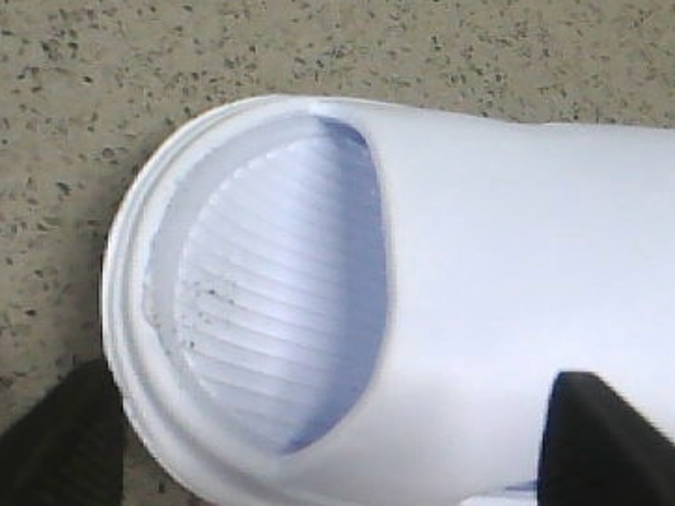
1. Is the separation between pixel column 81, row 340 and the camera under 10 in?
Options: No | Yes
Yes
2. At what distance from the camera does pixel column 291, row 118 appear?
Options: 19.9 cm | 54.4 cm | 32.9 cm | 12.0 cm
19.9 cm
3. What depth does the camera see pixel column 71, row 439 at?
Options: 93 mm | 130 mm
93 mm
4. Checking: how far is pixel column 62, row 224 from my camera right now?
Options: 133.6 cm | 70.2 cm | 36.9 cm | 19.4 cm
19.4 cm
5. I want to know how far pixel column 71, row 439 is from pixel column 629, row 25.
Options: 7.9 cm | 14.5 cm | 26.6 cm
26.6 cm
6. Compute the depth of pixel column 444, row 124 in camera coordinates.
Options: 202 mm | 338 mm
202 mm
